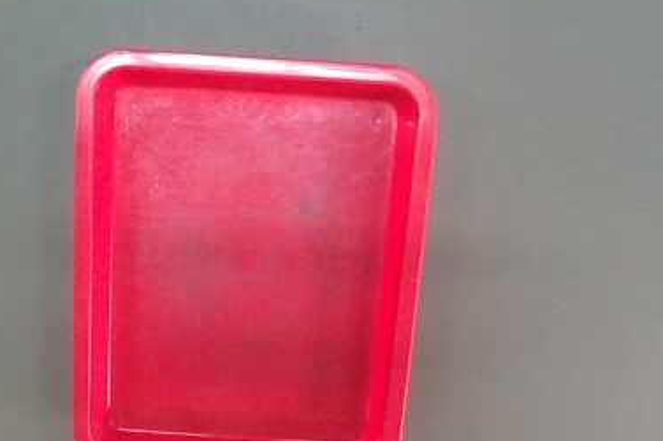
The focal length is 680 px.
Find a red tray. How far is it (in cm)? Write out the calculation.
Location: (252, 194)
Endpoints: (75, 258), (418, 278)
Size in pixels = √((418 − 75)² + (278 − 258)²) = 344 px
Real size ≈ 26.2 cm
Depth = focal length × real size ÷ size in pixels = 680 × 26.2 ÷ 344 = 51.8 cm
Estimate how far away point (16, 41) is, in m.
0.517
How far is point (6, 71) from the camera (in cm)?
52.1
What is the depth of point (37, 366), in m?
0.568
